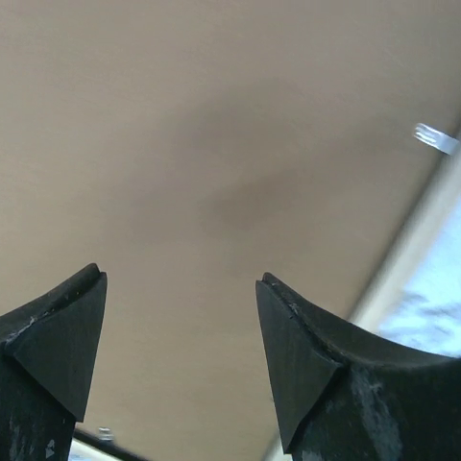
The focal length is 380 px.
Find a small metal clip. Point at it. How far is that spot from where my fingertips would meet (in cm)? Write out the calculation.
Where the fingertips would meet: pixel (179, 282), depth: about 14.9 cm
Small metal clip: pixel (424, 133), depth: about 19.8 cm
Forward = object depth - fingertip depth = 19.8 - 14.9 = 4.9 cm
Right of the fingertips: about 12.9 cm
Down from the fingertips: about -7.2 cm
Total distance = sqrt(forward^2 + right^2 + down^2) = sqrt(4.9^2 + 12.9^2 + (-7.2)^2) = 15.6 cm
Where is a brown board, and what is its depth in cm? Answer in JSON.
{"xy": [194, 146], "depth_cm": 22.6}
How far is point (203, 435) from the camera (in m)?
0.306
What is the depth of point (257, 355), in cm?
26.9
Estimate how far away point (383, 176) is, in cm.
21.0
